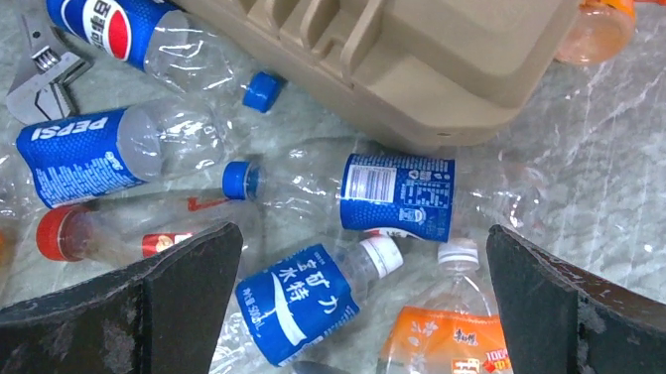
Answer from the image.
Name the side of the blue cap seen at (265, 84) where the bottle seen at (119, 17) is, left or right.
a: right b: left
b: left

Starting your eye at the bottle seen at (119, 17) in the image and moving it to the blue cap seen at (265, 84), does your gaze move left or right?
a: left b: right
b: right

If each object's y is its pixel distance from the top edge of the image, which is nearer zero, the bottle seen at (119, 17) or the blue cap seen at (265, 84)?
a: the blue cap b: the bottle
b: the bottle

